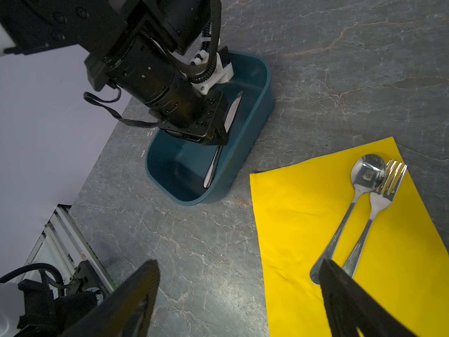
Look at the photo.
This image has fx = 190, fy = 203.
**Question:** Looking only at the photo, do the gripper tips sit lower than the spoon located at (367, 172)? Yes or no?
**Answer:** Yes.

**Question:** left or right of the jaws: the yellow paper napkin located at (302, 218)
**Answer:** right

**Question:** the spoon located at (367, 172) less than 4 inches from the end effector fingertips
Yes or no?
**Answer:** No.

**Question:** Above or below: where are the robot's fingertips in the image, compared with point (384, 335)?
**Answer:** Above.

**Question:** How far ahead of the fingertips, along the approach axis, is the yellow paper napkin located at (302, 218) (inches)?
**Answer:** 5.3

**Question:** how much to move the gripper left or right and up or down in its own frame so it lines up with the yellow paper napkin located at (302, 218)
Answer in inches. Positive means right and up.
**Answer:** [3.5, -3.7]

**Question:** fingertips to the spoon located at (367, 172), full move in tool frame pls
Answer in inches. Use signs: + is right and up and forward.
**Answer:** [6.2, -1.0, 5.3]

